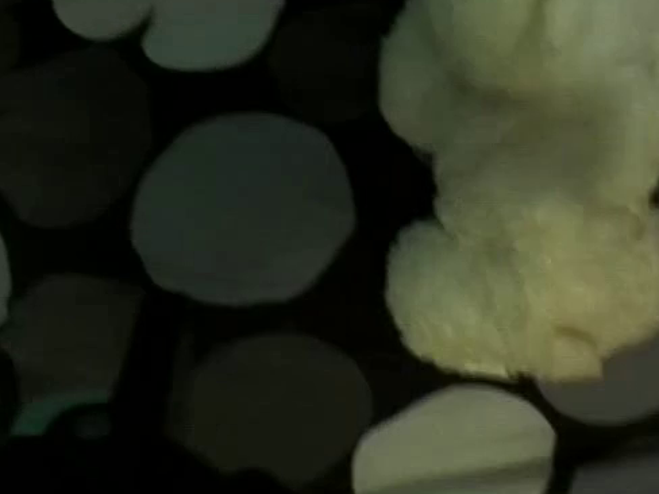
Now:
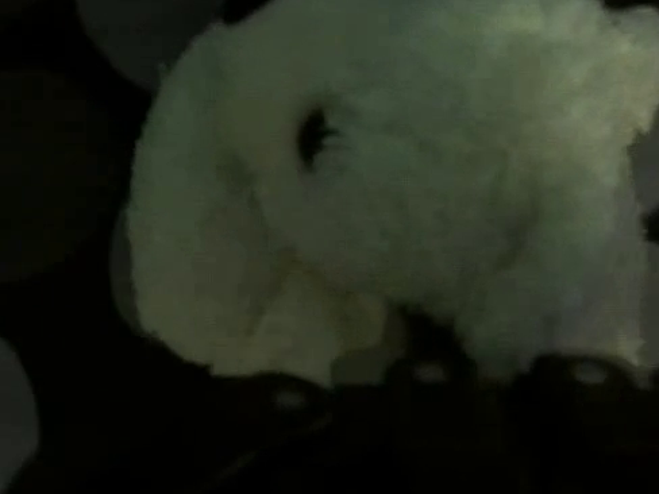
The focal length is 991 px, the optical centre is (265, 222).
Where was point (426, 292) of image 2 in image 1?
moved
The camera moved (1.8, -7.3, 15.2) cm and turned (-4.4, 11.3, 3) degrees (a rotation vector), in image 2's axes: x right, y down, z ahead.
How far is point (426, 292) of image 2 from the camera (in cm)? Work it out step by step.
Same point in image 1: it moved, so can't triangulate
Estimated depth ≈ 15.5 cm
